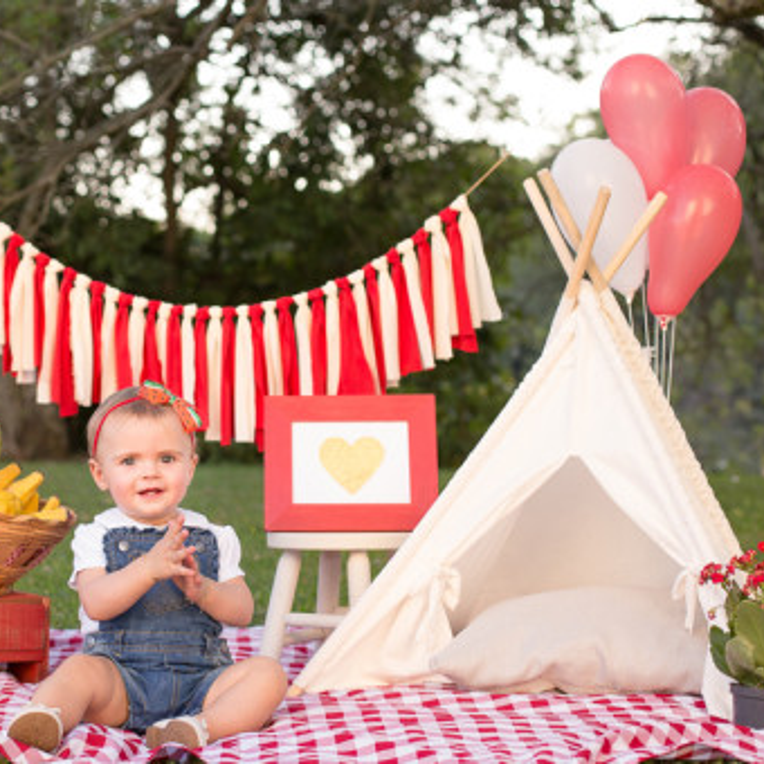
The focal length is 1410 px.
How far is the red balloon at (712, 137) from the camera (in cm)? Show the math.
Edges: (714, 87), (720, 168)
Physical size ≈ 27.4 cm
Apparent size = √((720 - 714)² + (168 - 87)²) = 81 px
Distance from the camera = focal length · physical size / apparent size = 1410 · 27.4 / 81 = 477.0 cm
